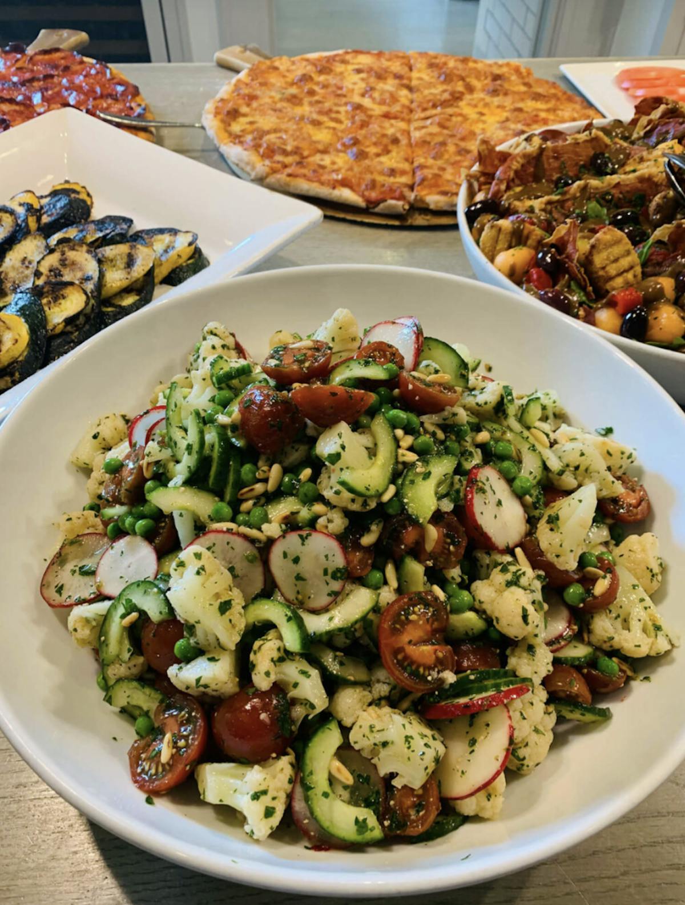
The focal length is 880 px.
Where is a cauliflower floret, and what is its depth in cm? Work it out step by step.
Location: (206, 598)
Edge pixels: (184, 550), (231, 650)
Size in pixels = √((231 − 184)² + (650 − 550)²) = 110 px
Physical size ≈ 3.7 cm
Distance = focal length × physical size ÷ size in pixels = 880 × 3.7 ÷ 110 = 29.6 cm
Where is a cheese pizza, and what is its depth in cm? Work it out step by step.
Location: (377, 124)
Edge pixels: (211, 132), (593, 110)
Size in pixels = √((593 − 211)² + (132 − 110)²) = 383 px
Physical size ≈ 37.5 cm
Distance = focal length × physical size ÷ size in pixels = 880 × 37.5 ÷ 383 = 86.2 cm
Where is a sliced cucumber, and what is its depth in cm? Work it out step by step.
Location: (326, 795)
Edge pixels: (310, 738), (357, 844)
Size in pixels = √((357 − 310)² + (844 − 738)²) = 116 px
Physical size ≈ 3.7 cm
Distance = focal length × physical size ÷ size in pixels = 880 × 3.7 ÷ 116 = 28.1 cm
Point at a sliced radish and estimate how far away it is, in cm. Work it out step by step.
Location: (473, 751)
Edge pixels: (444, 798), (502, 706)
Size in pixels = √((502 − 444)² + (798 − 706)²) = 109 px
Physical size ≈ 3.6 cm
Distance = focal length × physical size ÷ size in pixels = 880 × 3.6 ÷ 109 = 29.1 cm
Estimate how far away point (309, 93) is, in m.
0.910
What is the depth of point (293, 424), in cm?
34.0
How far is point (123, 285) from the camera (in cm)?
59.8
